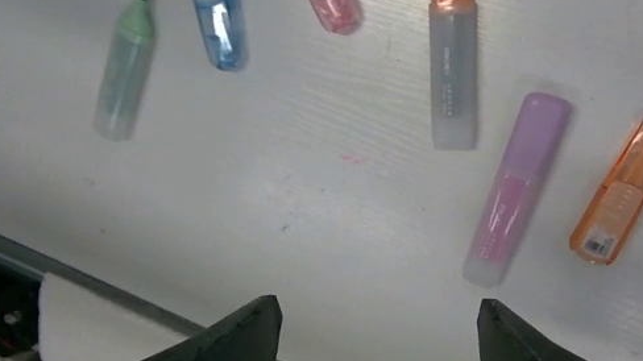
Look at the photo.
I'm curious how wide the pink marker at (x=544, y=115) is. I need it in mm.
Just about 27 mm.
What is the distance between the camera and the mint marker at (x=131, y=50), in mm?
The mint marker at (x=131, y=50) sits about 334 mm away.
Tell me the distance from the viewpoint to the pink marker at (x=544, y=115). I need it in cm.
That's 27.4 cm.
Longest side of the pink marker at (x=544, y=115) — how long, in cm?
around 12.0 cm
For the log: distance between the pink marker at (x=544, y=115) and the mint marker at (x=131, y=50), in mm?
About 265 mm, straight-line.
